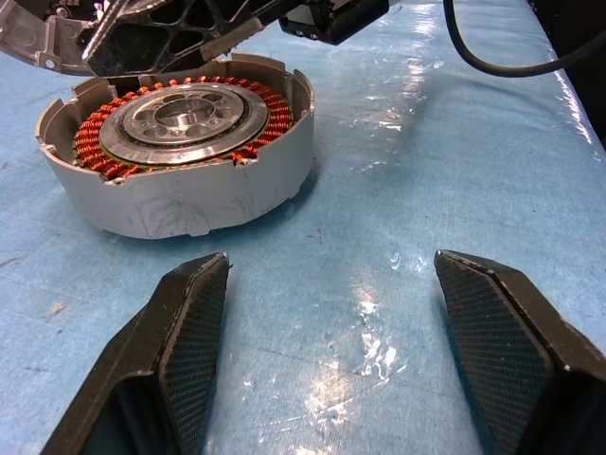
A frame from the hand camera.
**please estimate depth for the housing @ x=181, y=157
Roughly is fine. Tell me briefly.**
The housing @ x=181, y=157 is at a depth of 12 centimetres.

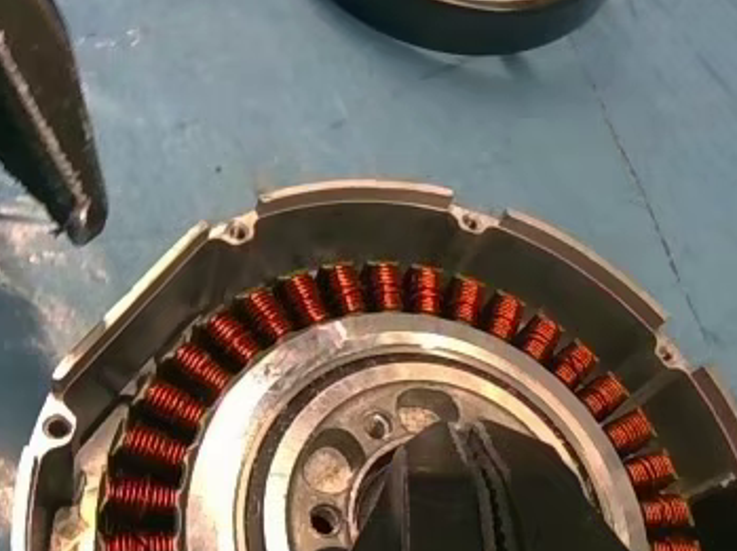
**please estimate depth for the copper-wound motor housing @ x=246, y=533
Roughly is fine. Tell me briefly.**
The copper-wound motor housing @ x=246, y=533 is at a depth of 10 centimetres.

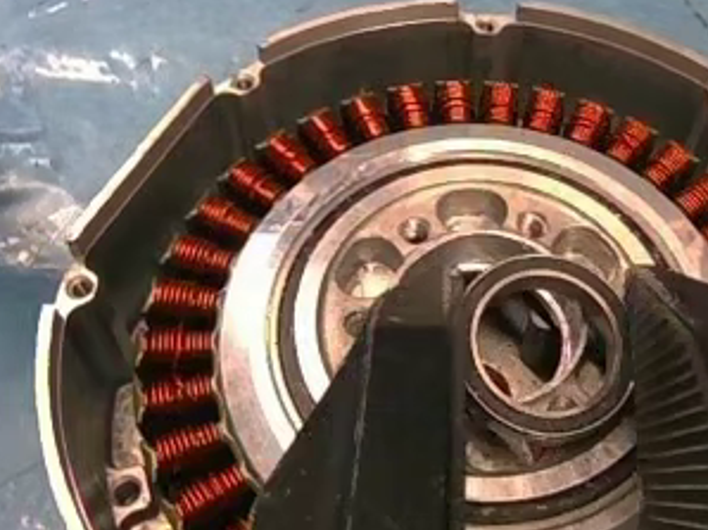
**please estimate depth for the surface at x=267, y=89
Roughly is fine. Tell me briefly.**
The surface at x=267, y=89 is at a depth of 13 centimetres.

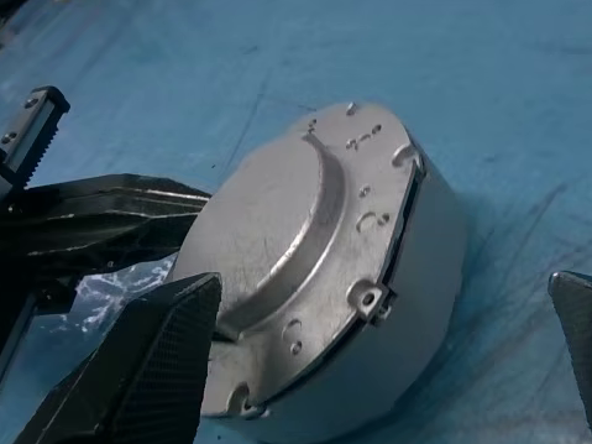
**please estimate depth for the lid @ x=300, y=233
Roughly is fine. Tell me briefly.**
The lid @ x=300, y=233 is at a depth of 11 centimetres.

